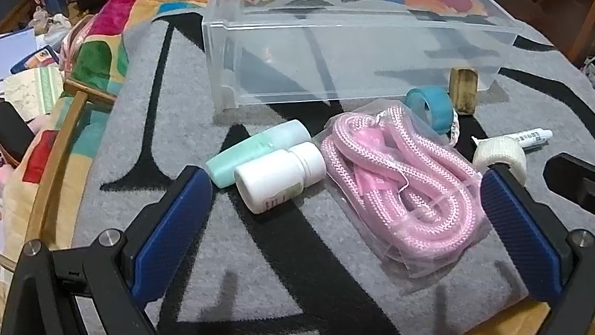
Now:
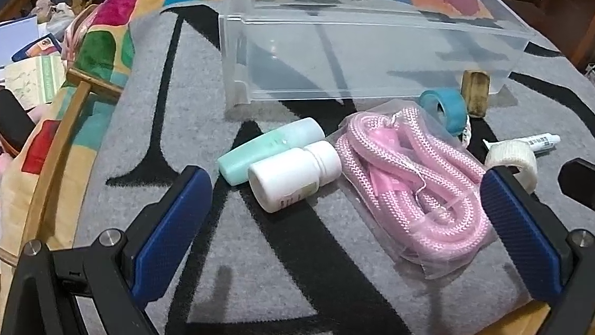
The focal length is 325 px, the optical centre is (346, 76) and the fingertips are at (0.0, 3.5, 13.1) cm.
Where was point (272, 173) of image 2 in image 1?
[257, 175]
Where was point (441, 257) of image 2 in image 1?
[425, 255]
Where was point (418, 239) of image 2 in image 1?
[402, 237]
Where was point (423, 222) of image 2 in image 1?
[406, 220]
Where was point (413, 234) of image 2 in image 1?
[395, 232]
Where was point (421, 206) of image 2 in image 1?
[405, 205]
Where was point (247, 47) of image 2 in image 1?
[234, 53]
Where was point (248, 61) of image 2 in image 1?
[236, 66]
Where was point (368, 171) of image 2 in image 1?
[352, 171]
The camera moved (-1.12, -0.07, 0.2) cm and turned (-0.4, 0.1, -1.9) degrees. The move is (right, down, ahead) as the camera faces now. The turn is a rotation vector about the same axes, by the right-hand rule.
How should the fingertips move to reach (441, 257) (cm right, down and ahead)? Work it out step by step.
Match in image 1: (425, 255)
Lens distortion: too large to triangulate
Depth ≈ 14.2 cm
Right of the camera ≈ 4.8 cm
Down from the camera ≈ 9.2 cm
From the fingertips = (right, down, depth) - fingertips = (4.8, 9.2, 14.2) - (0.0, 3.5, 13.1) = (4.8, 5.7, 1.1) cm
Would closing now pinch that exact spot? no
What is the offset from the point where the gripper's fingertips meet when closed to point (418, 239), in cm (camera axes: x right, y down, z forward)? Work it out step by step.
Match in image 1: (402, 237)
Lens distortion: too large to triangulate
Depth ≈ 15.0 cm
Right of the camera ≈ 3.8 cm
Down from the camera ≈ 8.4 cm
From the fingertips = (right, down, depth) - fingertips = (3.8, 8.4, 15.0) - (0.0, 3.5, 13.1) = (3.8, 4.9, 1.9) cm
Would closing now pinch that exact spot? no
